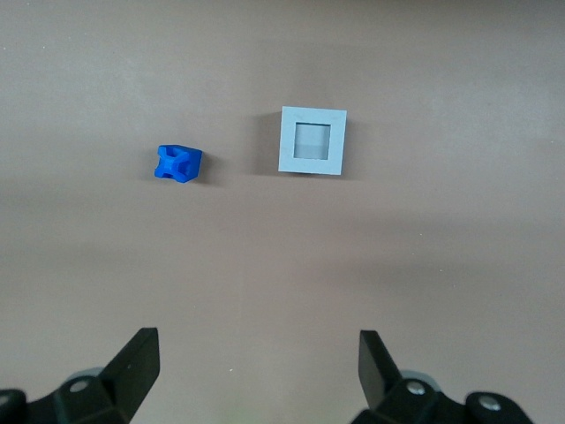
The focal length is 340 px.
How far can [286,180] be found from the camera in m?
0.565

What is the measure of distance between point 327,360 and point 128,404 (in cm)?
56.3

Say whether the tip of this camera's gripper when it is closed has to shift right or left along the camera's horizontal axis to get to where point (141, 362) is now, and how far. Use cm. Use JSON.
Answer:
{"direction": "left", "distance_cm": 4.2}

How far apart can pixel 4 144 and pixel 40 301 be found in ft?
0.883

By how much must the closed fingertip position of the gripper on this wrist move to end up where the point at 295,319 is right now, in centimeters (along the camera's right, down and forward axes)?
(2.5, 13.7, 45.1)

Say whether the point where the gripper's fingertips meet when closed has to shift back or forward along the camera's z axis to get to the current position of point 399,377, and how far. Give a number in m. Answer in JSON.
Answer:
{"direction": "back", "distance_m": 0.048}

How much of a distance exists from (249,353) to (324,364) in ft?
0.455

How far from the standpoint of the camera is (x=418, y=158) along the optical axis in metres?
0.566

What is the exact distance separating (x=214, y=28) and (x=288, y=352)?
0.556 meters

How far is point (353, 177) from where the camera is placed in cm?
56.8

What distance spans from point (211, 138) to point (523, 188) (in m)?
0.535

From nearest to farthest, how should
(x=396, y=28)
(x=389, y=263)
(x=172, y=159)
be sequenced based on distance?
(x=172, y=159), (x=396, y=28), (x=389, y=263)

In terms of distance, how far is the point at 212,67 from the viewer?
0.528m

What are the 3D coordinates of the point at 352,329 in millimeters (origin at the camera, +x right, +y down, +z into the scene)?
(119, 212, 612)

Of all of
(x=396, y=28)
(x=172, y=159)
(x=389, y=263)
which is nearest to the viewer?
(x=172, y=159)

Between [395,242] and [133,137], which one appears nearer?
[133,137]

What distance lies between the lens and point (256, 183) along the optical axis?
56.4cm

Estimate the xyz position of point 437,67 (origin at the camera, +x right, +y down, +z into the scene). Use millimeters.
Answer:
(241, -232, 540)

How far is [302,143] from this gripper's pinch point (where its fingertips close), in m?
0.375

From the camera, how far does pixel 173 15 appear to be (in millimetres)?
512

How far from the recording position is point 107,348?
60.5 cm

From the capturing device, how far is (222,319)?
60.1 cm

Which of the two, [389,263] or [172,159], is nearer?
[172,159]

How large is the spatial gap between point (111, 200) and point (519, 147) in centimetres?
68.6

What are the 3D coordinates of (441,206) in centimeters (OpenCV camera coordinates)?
(26.6, -1.1, 58.0)

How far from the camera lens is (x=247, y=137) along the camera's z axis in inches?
21.68

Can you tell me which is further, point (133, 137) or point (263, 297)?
point (263, 297)
